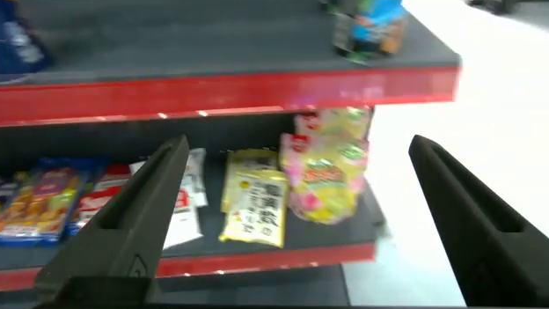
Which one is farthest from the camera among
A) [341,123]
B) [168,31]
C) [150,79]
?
[341,123]

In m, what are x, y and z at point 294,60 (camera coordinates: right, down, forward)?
(0.021, -0.102, 0.312)

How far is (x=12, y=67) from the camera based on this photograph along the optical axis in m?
0.29

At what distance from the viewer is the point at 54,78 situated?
0.30 meters

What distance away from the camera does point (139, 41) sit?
360 millimetres

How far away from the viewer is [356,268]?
1150 millimetres

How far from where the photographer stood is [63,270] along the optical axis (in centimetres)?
6.4

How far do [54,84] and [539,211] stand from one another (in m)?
1.87

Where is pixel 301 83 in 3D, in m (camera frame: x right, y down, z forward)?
(0.028, -0.075, 0.305)

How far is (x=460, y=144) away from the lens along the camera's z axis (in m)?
1.65

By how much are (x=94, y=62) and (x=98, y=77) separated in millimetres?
40

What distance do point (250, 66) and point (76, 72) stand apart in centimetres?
18.2

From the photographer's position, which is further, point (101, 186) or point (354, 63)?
point (101, 186)

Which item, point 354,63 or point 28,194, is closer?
point 354,63

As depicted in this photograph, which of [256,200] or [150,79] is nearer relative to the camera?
[150,79]

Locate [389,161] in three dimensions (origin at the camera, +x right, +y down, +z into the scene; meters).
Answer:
(0.607, 0.037, 1.526)

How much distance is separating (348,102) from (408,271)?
109.0cm

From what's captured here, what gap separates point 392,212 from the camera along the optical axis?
1318 mm

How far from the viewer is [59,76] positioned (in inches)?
11.77

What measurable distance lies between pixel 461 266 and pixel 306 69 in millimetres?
249

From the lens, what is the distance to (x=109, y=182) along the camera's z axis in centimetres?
70.2

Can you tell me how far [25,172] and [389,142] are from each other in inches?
61.89

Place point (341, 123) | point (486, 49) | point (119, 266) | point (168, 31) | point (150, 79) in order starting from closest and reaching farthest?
1. point (119, 266)
2. point (150, 79)
3. point (168, 31)
4. point (341, 123)
5. point (486, 49)
